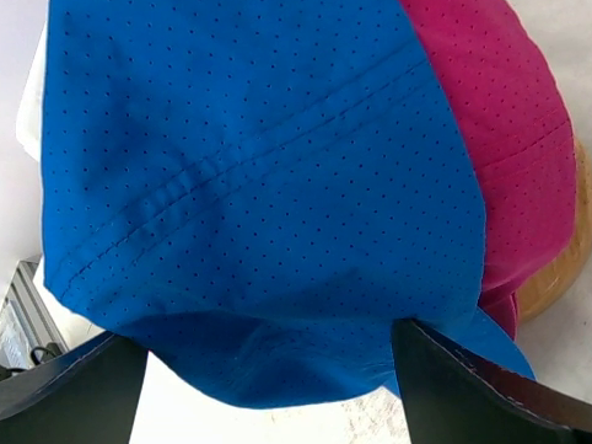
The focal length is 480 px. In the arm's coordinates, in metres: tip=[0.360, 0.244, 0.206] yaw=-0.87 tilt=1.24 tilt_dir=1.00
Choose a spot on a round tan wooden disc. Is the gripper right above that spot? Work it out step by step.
Round tan wooden disc: at (543, 290)
Going straight down, the gripper lands at: (268, 329)
Error right in the image ≈ 0.045 m
Error up in the image ≈ 0.034 m
Image right, in the arm's axes = (cos(yaw), sin(yaw)) = (cos(-0.87), sin(-0.87)) = (0.645, -0.764)
Image up, in the arm's axes = (-sin(yaw), cos(yaw)) = (0.764, 0.645)
Move = error right · image right + error up · image up = 0.045 · (0.645, -0.764) + 0.034 · (0.764, 0.645) = (0.055, -0.012) m
Goal = tip + move = (0.360, 0.244) + (0.055, -0.012) = (0.415, 0.232) m
Length of the move = √(0.055² + (-0.012)²) = 0.056 m
Lined up (within 0.02 m)? 0.056 ≥ 0.02, so no
